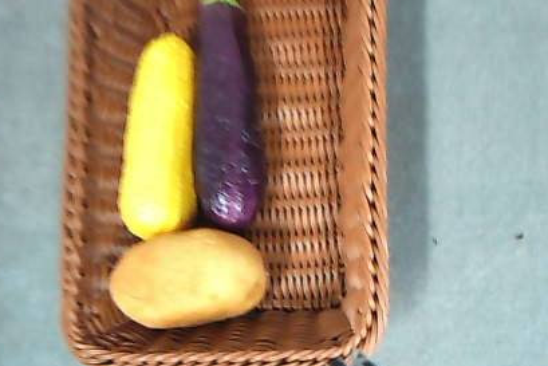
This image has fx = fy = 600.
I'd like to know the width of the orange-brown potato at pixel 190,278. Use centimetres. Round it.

6 centimetres

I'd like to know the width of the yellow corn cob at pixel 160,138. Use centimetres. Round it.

4 centimetres

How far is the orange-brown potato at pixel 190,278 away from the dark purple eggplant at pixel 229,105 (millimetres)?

111 millimetres

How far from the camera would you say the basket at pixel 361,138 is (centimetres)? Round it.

34 centimetres

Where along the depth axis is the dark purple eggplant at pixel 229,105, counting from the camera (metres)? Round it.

0.37 metres

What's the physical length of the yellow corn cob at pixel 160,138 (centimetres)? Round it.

13 centimetres

